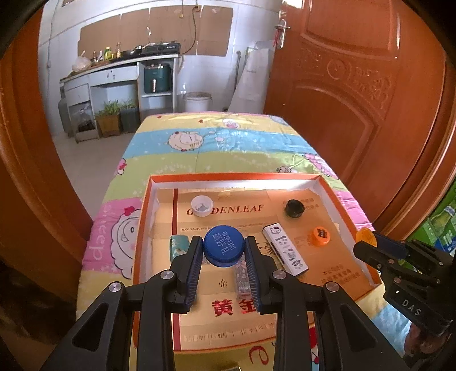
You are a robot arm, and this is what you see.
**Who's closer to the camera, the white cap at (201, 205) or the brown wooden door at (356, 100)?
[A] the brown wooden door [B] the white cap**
B

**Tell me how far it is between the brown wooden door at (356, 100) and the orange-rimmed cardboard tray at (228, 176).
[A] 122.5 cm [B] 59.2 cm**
B

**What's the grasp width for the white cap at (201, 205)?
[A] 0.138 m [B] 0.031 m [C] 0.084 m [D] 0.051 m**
B

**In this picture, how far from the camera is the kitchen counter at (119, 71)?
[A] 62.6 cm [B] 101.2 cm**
B

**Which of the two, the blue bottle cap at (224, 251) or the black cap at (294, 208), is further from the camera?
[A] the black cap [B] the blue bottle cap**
A

